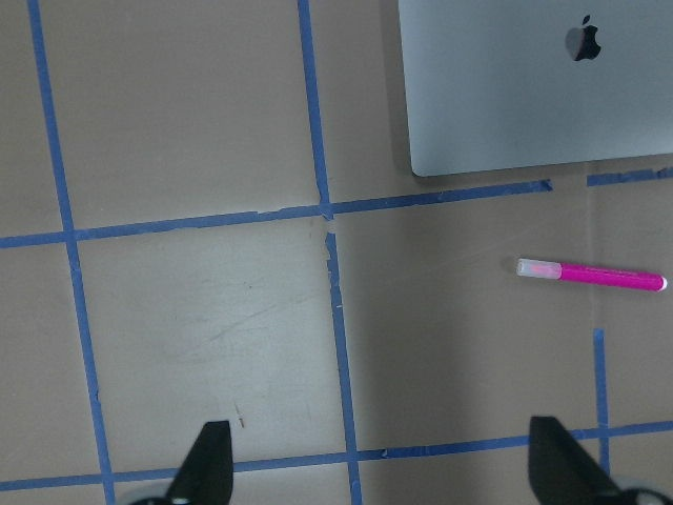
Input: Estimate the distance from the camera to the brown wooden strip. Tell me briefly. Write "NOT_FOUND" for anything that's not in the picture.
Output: NOT_FOUND
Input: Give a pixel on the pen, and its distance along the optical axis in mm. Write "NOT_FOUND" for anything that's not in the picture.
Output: (590, 274), 440 mm
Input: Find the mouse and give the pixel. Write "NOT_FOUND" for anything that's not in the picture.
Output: NOT_FOUND
